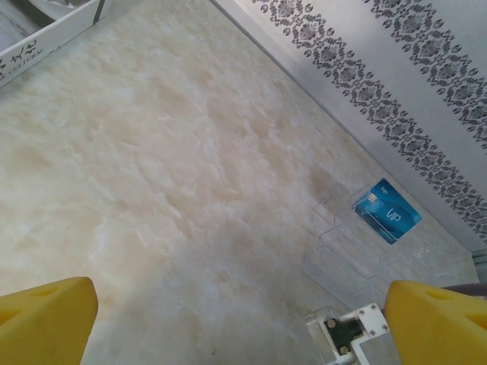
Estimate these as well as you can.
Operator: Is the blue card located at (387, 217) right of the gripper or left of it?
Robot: Right
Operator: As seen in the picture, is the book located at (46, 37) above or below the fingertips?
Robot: Above
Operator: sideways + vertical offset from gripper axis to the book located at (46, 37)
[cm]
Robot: 17.4 centimeters to the left / 7.4 centimeters up
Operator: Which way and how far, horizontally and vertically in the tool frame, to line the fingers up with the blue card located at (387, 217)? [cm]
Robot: 19.4 centimeters to the right / 13.9 centimeters down
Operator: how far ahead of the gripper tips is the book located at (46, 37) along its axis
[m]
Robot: Around 0.224 meters
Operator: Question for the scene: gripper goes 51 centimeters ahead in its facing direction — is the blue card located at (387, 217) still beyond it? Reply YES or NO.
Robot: NO
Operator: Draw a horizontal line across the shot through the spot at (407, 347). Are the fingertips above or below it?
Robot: Above
